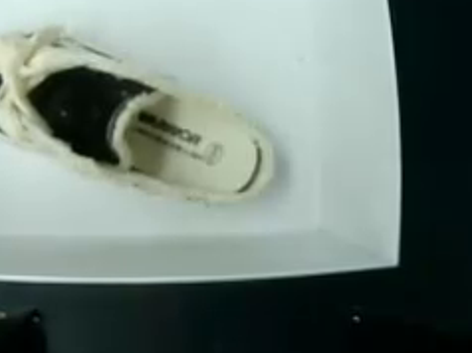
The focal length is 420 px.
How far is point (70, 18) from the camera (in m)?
0.339
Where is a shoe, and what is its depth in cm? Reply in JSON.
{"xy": [60, 100], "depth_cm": 28.2}
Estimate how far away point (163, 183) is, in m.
0.285
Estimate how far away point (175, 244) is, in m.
0.313
